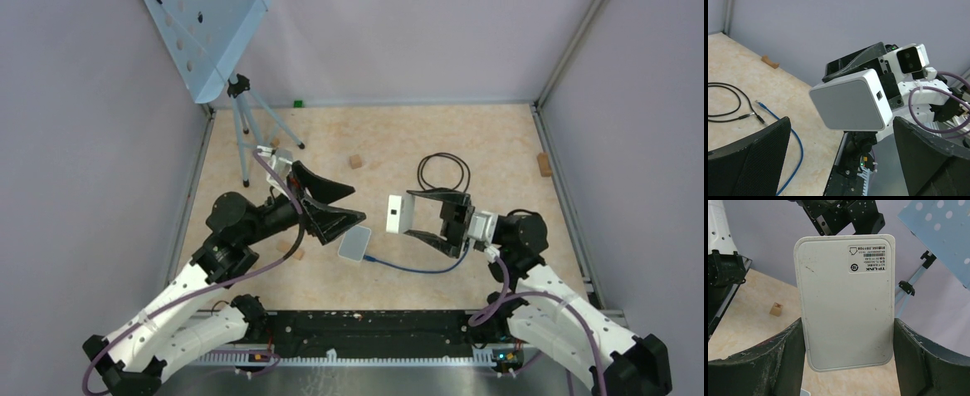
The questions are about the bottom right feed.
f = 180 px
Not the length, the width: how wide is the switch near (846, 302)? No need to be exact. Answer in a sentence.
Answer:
The real width of the switch near (846, 302) is roughly 7cm.
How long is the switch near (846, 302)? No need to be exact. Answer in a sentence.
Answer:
Judging from the image, the switch near (846, 302) is about 10cm long.
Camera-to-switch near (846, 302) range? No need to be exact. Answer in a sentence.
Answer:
Looking through the camera, the switch near (846, 302) is about 12cm away.
